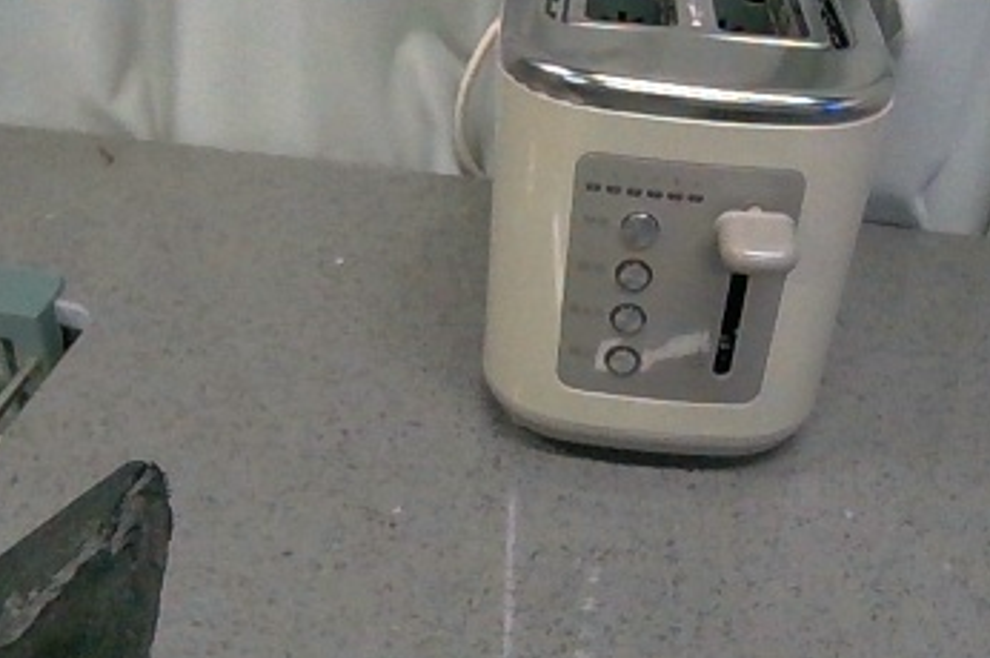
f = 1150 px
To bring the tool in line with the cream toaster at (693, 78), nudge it right.
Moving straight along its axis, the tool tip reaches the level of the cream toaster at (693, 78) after 0.307m.
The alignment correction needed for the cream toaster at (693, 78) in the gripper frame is 0.049m right and 0.068m down.
